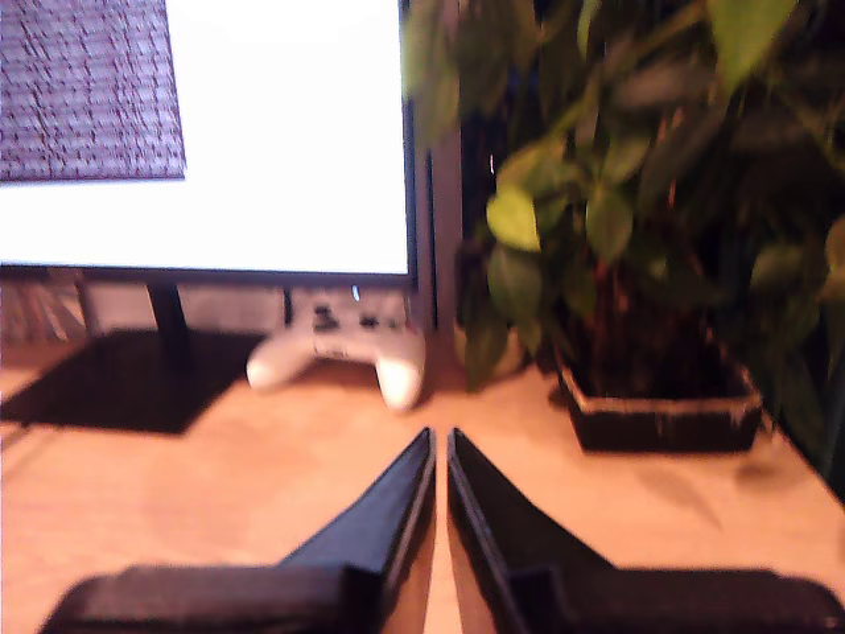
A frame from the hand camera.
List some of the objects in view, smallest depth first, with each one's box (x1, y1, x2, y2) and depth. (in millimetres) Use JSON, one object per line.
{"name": "black computer monitor", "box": [0, 0, 417, 382], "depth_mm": 419}
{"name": "white game controller", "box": [247, 305, 425, 411], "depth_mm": 490}

